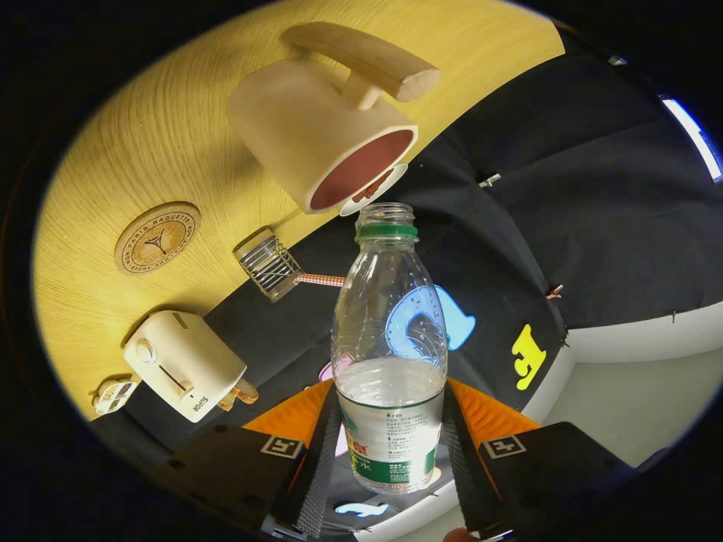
> Does the point at [373, 462] lie farther from the camera than the point at [502, 291]? (yes/no)
no
> What's the spatial distance between the point at [415, 345] and the cream cup at [316, 128]?
Approximately 12.8 centimetres.
> Between the point at [415, 345] and the point at [463, 267], which is nearer the lens?
That's the point at [415, 345].
> Tell me the distance from the viewpoint to the cream cup at [316, 128].
Somewhere near 10.2 centimetres.
> How far does the camera sit from the point at [387, 239]?
11.1 centimetres or so.
